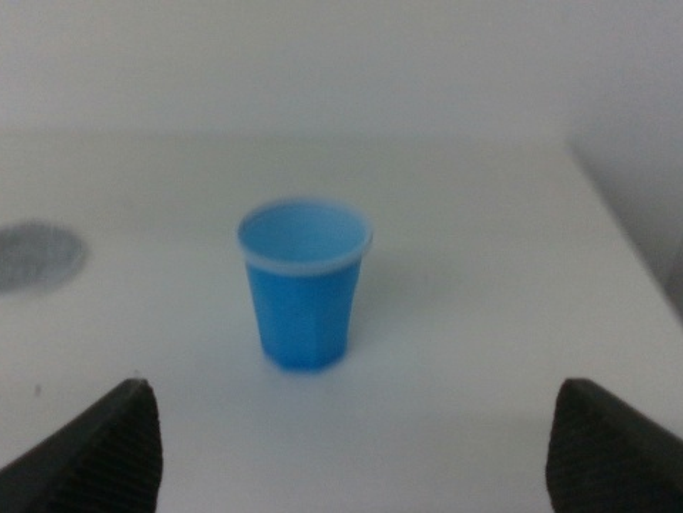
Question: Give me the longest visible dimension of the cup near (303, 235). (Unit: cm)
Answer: About 9.5cm.

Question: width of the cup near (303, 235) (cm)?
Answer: 5.5cm or so.

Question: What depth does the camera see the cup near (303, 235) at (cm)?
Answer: Maybe 35.0cm.

